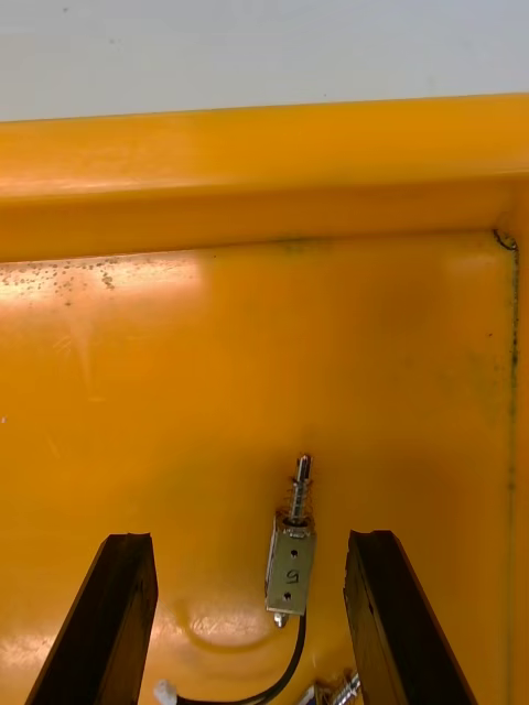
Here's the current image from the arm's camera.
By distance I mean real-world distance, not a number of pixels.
1. Can you estimate how far pixel (343, 34) is from pixel (60, 554)?
Around 21.0 centimetres.
2. distance camera pixel (197, 384)
15.3 centimetres from the camera.
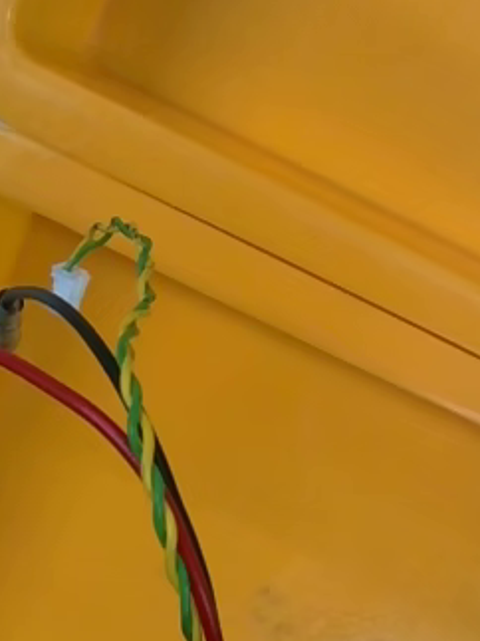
3. Can you estimate how far pixel (429, 36) is from pixel (32, 526)?
Around 20.5 centimetres.
4. distance camera pixel (26, 32)
18.5 centimetres from the camera.
